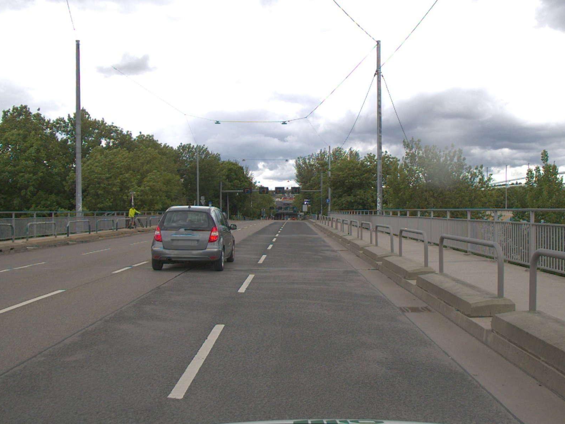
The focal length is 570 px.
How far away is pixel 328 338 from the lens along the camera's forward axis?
6877mm

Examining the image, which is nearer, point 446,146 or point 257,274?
point 257,274

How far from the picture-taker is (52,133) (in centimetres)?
7209

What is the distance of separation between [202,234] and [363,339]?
23.4 feet

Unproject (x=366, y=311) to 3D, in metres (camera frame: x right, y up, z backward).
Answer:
(1.27, -1.44, -8.61)

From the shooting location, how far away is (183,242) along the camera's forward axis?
1331 centimetres

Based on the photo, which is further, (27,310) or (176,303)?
(176,303)

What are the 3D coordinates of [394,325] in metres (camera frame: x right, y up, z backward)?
(1.50, -1.45, -7.56)

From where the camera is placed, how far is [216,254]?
524 inches

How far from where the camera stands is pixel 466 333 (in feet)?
22.9

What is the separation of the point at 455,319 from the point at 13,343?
5604 millimetres

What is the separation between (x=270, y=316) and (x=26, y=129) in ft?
224

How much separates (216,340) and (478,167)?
34.8 metres

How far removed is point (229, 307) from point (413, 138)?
28114mm

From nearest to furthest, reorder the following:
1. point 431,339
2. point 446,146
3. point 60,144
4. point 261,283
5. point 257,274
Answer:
point 431,339, point 261,283, point 257,274, point 446,146, point 60,144

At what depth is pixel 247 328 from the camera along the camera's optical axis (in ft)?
23.9

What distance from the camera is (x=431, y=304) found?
9280mm

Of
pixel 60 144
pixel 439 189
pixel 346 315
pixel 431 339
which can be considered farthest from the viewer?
pixel 60 144

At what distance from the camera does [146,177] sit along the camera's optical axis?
69.7 m

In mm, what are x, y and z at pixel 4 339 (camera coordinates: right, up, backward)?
(-3159, -1378, -6651)

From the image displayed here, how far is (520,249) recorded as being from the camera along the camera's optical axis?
43.1ft

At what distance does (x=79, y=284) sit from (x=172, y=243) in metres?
2.57

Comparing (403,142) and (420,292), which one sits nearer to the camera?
(420,292)
